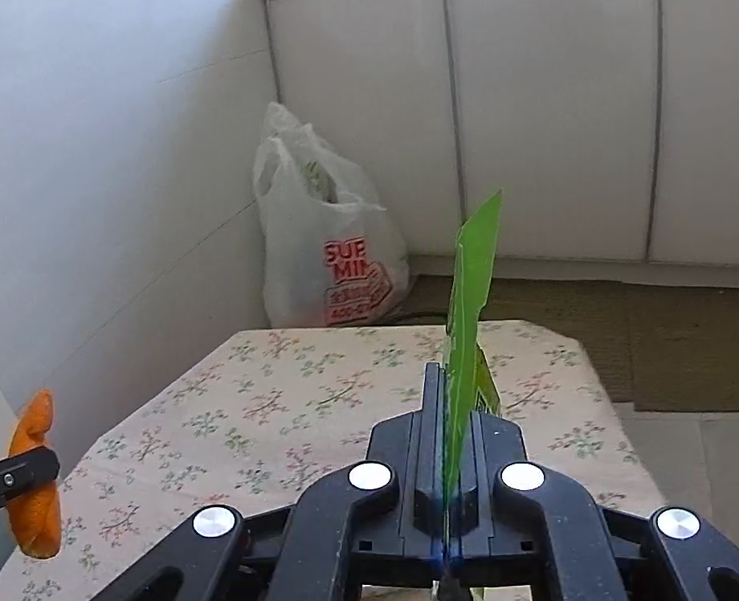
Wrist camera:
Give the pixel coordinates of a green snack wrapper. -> (474,288)
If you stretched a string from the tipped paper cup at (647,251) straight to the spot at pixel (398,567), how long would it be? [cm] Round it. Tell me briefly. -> This image doesn't seem to have a tipped paper cup in it.
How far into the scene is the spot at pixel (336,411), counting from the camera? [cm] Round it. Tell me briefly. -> 53 centimeters or so.
